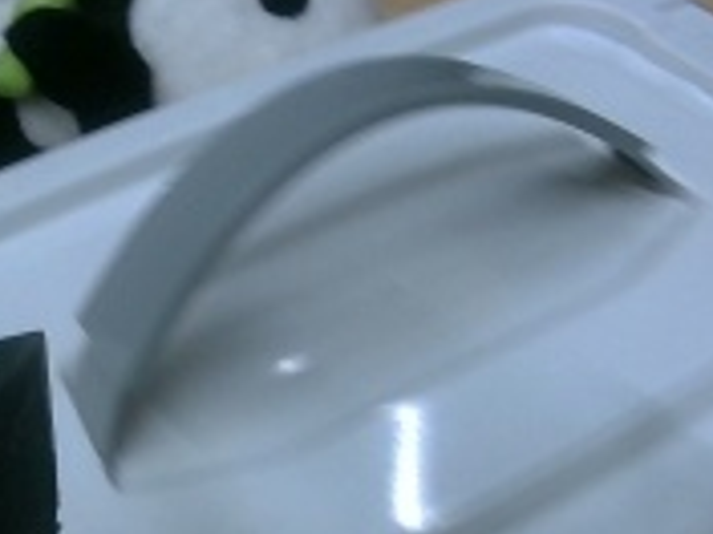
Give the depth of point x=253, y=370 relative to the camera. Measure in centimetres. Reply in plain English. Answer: Roughly 16.1 centimetres from the viewpoint.
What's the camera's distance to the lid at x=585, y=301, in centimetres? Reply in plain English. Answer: It's 17.0 centimetres away.
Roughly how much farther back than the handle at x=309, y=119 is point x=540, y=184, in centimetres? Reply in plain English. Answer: Just about 4.3 centimetres.
